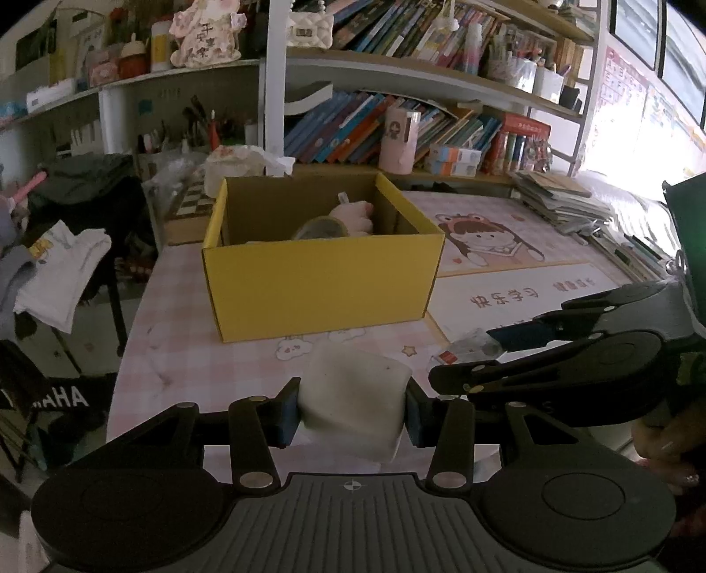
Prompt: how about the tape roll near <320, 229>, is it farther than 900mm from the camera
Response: No

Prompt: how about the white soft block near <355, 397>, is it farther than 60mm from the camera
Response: Yes

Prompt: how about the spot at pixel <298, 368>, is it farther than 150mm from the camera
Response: Yes

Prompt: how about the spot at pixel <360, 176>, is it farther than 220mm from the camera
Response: Yes

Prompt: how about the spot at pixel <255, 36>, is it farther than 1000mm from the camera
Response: No

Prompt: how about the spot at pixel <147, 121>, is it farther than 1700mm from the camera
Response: No

